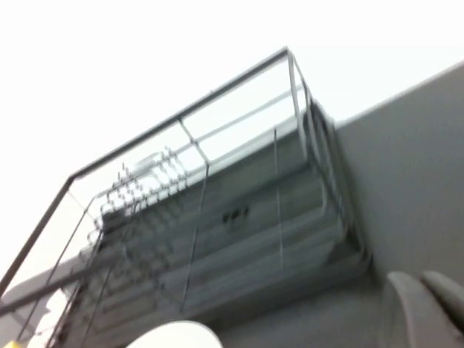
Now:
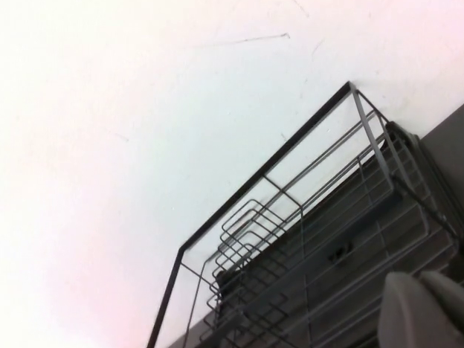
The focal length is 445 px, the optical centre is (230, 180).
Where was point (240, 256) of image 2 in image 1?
[134, 198]
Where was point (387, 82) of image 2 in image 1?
[323, 61]
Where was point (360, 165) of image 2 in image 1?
[275, 137]
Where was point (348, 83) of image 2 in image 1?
[286, 47]
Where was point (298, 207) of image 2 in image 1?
[205, 162]
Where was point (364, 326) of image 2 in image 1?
[241, 289]
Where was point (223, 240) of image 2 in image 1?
[120, 177]
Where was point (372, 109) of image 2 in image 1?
[302, 83]
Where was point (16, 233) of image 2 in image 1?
out of view
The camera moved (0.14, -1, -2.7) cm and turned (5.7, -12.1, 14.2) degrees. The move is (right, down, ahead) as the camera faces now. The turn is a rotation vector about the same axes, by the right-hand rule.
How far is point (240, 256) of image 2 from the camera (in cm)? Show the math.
Match in image 1: (134, 198)
Lens distortion: small
Without the rotation = (134, 198) rotated by (-5.7, 12.1, -14.2) degrees = (241, 253)
Disparity in y = 253 - 256 = -3 px, too small to triangulate
Estimated depth ≈ 75.4 cm
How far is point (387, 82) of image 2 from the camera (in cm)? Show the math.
Match in image 1: (323, 61)
Lens distortion: small
Without the rotation = (323, 61) rotated by (-5.7, 12.1, -14.2) degrees = (394, 70)
Disparity in y = 70 - 82 = -12 px
Pixels from centre = 70 - 180 = -110 px
Depth = (focal length · move down - pixels from centre · move ahead) / disparity = (445 · (-1) - (-110) · (-2.7)) / (-12) = (-445 - 297) / (-12) = -742 / (-12) = 61.8 cm
